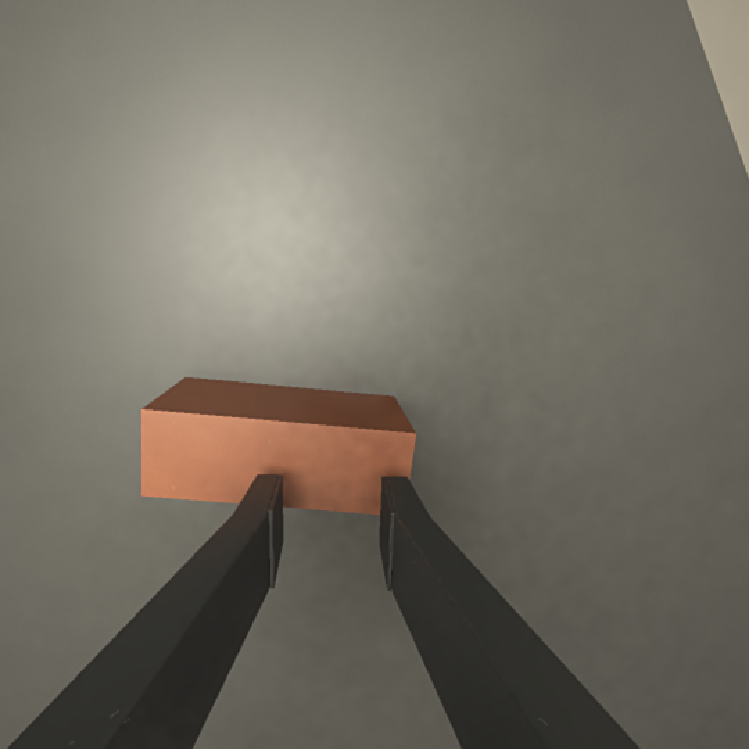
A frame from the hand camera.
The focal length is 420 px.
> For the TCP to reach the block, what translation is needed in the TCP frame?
1.8 cm left, 2.1 cm up, 0.6 cm forward.
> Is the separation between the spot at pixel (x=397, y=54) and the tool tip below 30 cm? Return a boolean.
True
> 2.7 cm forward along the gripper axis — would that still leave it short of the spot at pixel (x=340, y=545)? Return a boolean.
True
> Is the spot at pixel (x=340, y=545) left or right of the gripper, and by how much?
0.3 cm right.
